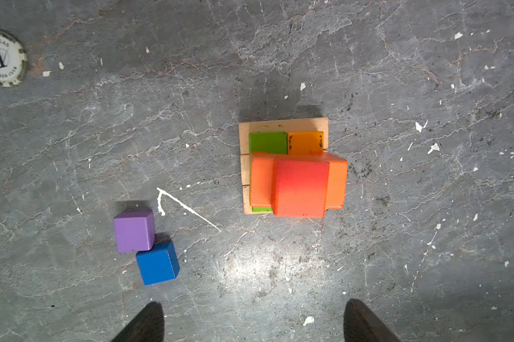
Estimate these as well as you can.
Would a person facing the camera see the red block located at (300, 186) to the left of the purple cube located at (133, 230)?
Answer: Yes.
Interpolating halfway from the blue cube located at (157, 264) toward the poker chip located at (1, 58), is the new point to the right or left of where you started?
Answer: Left.
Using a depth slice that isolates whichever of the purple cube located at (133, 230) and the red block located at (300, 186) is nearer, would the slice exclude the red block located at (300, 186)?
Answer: No.
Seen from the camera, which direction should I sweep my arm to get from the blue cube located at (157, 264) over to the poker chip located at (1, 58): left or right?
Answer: Left.
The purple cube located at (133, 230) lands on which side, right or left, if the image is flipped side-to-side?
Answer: Right.
